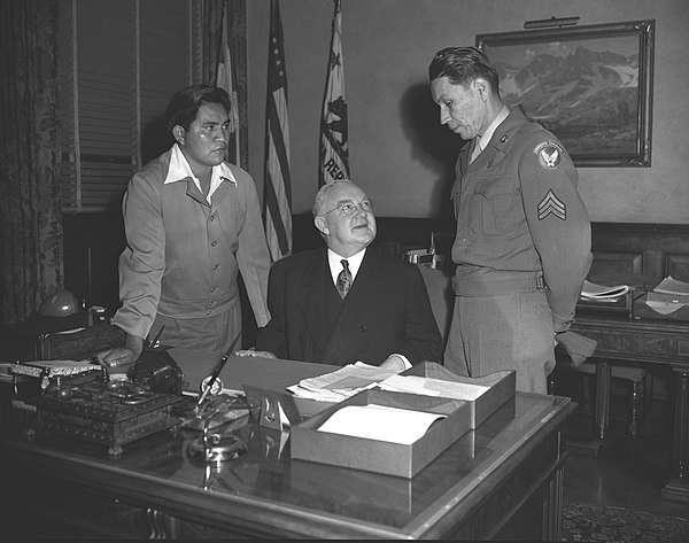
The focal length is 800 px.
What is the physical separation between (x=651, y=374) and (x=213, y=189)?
330 centimetres

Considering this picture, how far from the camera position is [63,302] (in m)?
2.90

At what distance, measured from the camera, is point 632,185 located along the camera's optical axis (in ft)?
17.2

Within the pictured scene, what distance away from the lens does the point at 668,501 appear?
3.55 meters

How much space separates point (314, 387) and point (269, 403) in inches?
5.9

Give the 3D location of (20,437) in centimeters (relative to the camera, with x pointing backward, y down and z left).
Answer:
(-179, 37, 73)

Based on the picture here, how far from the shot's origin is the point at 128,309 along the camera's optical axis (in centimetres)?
277

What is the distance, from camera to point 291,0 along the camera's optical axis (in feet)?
21.1

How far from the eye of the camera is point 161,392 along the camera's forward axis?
79.7 inches

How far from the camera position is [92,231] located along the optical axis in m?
5.18

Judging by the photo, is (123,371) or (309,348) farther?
(309,348)

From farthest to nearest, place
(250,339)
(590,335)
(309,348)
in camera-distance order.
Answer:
(250,339), (590,335), (309,348)

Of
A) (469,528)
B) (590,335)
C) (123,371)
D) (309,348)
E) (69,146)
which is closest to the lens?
(469,528)

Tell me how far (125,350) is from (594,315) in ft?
7.16

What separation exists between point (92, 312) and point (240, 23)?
4.14 meters

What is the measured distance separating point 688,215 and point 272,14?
330 centimetres

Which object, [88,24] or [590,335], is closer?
[590,335]

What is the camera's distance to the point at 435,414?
1.74 meters

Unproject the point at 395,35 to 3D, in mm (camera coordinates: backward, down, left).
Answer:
(-5996, -1773, -383)

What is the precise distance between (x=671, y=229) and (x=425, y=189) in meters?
1.74

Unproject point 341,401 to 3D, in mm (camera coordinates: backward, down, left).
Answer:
(-1829, 297, 7)

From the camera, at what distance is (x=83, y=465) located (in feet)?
5.31

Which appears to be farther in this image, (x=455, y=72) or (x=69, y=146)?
(x=69, y=146)
